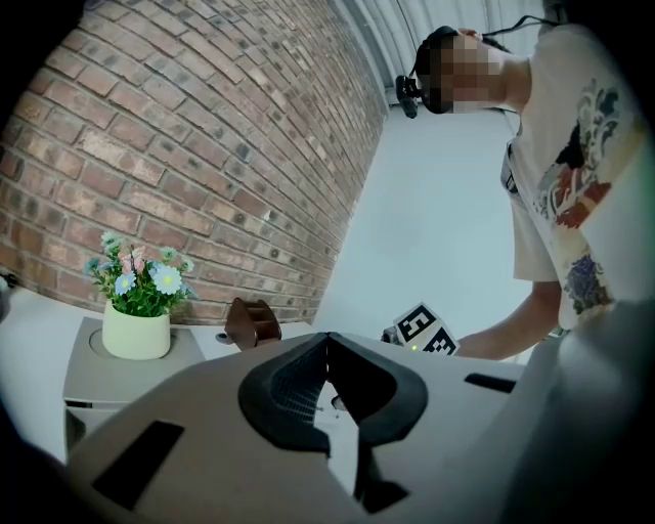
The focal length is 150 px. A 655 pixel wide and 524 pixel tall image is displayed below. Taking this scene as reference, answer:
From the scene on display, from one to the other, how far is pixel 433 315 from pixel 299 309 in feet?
2.16

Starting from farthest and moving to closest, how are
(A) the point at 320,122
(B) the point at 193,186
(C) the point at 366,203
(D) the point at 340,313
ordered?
(C) the point at 366,203
(D) the point at 340,313
(A) the point at 320,122
(B) the point at 193,186

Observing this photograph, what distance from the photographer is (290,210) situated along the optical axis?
55.6 centimetres

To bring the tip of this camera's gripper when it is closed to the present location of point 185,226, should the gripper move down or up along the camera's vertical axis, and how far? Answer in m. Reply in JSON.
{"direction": "up", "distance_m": 0.131}

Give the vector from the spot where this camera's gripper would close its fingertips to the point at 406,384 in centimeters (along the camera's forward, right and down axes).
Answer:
(-6.7, 2.1, -0.8)

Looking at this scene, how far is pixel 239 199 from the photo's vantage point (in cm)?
39.6

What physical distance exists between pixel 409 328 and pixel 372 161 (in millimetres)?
1138

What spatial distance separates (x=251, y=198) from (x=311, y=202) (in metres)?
0.27

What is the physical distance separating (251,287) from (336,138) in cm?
75.8

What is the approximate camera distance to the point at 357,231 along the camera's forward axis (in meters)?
0.91

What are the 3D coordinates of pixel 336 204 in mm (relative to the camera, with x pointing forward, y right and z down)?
(774, 55, -281)

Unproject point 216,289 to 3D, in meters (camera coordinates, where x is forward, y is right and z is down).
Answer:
(0.401, -0.324, 0.092)

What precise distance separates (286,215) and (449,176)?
3.229 ft

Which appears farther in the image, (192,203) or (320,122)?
(320,122)

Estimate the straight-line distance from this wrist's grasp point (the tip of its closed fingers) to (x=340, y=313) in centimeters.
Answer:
77.2

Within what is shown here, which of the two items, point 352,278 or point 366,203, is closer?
point 352,278

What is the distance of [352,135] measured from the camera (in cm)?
72.8

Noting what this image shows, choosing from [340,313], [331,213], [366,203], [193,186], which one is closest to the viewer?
[193,186]

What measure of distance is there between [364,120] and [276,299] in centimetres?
116.4

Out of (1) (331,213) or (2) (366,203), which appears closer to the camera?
(1) (331,213)

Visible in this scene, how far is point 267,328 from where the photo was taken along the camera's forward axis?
1.423 ft

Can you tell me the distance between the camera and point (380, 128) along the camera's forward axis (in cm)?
97.9

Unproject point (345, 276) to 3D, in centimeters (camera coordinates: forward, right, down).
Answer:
(87.5, 11.4, 10.6)

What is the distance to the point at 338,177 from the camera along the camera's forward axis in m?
0.73

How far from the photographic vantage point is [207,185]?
314 mm

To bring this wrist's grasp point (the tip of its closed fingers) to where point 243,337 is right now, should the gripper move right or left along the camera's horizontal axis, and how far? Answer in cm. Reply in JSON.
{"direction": "left", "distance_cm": 23.5}

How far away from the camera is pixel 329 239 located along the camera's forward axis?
806 millimetres
